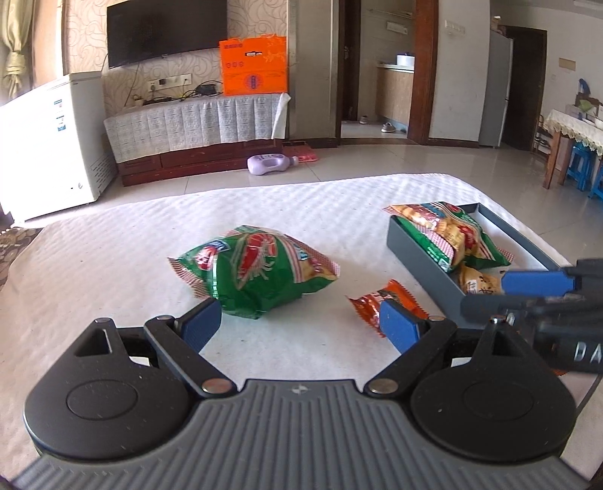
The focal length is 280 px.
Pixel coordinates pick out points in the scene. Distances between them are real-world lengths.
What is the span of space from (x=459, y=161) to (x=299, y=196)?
248.9 cm

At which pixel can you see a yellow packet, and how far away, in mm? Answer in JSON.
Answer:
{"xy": [477, 278], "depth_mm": 224}

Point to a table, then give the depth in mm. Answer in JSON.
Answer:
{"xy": [113, 263], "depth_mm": 317}

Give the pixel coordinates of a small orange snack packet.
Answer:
[377,302]

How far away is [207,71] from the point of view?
71.66 inches

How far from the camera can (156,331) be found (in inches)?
3.41

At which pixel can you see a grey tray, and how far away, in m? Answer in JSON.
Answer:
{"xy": [418, 259], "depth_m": 0.285}

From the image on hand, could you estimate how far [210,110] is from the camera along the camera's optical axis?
159.4cm

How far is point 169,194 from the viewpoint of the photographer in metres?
1.595

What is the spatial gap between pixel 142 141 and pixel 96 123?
427mm

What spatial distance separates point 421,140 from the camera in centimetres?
265.1

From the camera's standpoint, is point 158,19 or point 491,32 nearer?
point 158,19

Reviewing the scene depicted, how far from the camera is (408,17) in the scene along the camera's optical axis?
114.24 inches

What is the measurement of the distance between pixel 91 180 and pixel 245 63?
4.070 feet

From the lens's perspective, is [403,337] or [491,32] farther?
[491,32]

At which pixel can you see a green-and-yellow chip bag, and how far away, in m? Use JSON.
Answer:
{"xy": [449, 233], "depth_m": 0.249}

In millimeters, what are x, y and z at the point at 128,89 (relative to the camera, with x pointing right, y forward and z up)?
(-1358, 1685, 1146)

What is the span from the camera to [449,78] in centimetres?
231.8

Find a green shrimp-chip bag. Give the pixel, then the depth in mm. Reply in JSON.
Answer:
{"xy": [256, 269], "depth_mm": 241}

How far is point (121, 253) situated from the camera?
33.5 cm

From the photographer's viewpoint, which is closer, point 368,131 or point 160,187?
point 160,187

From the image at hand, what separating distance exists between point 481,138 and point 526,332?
373.3 centimetres

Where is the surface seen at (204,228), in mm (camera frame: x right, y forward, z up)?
(-137, 383, 10)
